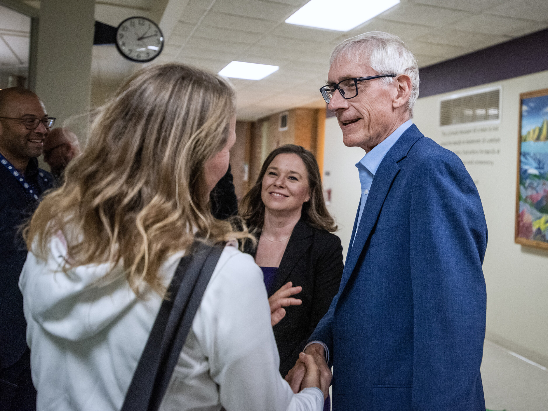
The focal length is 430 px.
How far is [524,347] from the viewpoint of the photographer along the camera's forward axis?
169 inches

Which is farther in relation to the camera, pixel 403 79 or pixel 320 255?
pixel 320 255

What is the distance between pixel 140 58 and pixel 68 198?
4.01 meters

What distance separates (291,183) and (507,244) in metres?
3.43

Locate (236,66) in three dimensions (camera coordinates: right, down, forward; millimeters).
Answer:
(-597, -2225, 6787)

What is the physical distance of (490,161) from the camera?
485 centimetres

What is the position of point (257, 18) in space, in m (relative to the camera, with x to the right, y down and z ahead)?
(-0.18, -1.98, 4.51)

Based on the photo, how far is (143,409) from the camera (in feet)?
2.31

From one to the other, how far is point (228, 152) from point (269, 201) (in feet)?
4.45

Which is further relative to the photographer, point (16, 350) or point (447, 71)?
point (447, 71)

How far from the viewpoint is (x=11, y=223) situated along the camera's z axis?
2.11 m

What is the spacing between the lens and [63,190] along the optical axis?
845 mm

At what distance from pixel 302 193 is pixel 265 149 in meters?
11.6

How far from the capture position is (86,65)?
3514 mm

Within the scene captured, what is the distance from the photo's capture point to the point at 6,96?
242cm

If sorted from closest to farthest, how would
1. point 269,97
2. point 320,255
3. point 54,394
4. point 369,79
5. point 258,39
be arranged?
point 54,394
point 369,79
point 320,255
point 258,39
point 269,97

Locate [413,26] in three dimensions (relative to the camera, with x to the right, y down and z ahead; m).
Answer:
(1.46, -1.86, 4.44)

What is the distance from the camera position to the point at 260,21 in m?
4.59

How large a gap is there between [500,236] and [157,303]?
4825mm

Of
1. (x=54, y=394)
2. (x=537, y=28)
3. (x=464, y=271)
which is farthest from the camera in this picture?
(x=537, y=28)

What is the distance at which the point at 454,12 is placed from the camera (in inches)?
158

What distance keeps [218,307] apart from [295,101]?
9.65 metres
